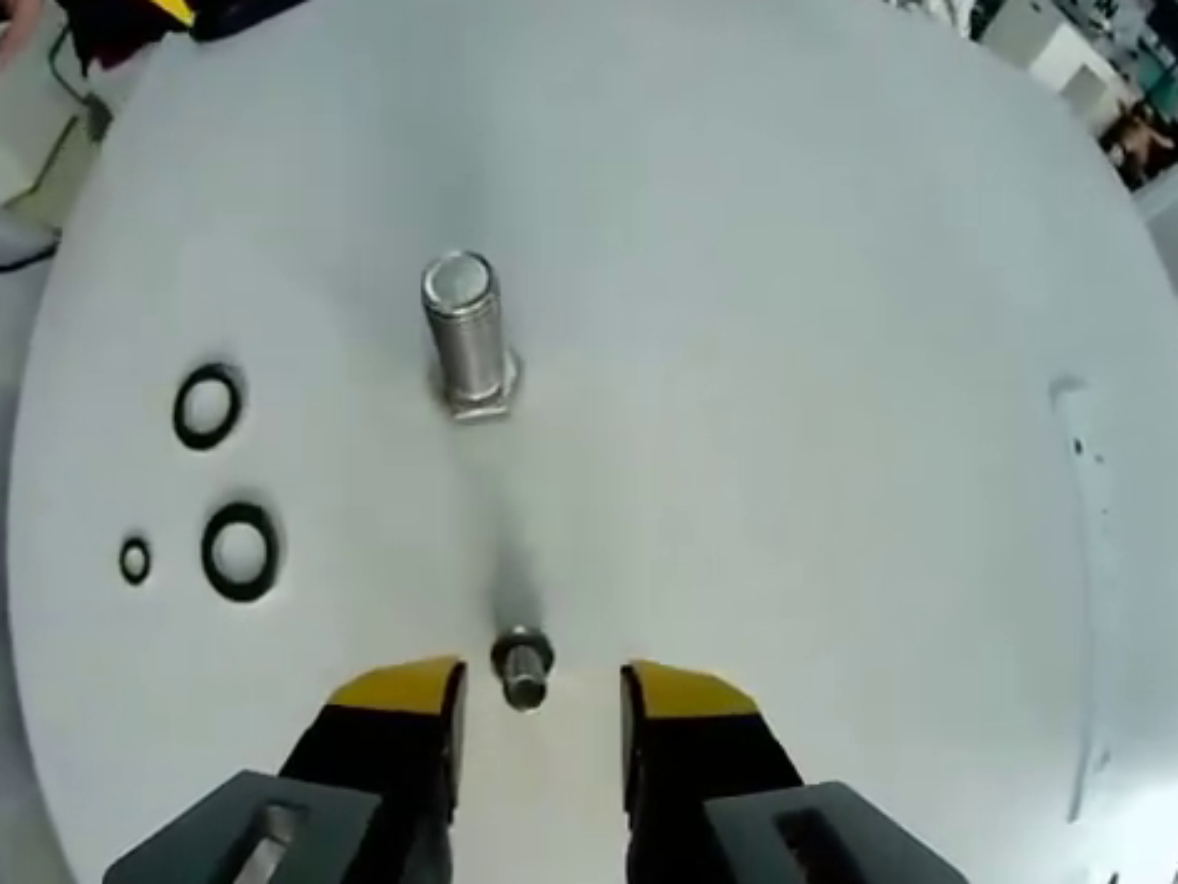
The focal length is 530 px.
On the image's horizontal axis, does the large silver bolt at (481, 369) fall left or right of the small washer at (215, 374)?
right
Hey, can you tell me if the large silver bolt is wider than 4 cm? Yes or no?
no
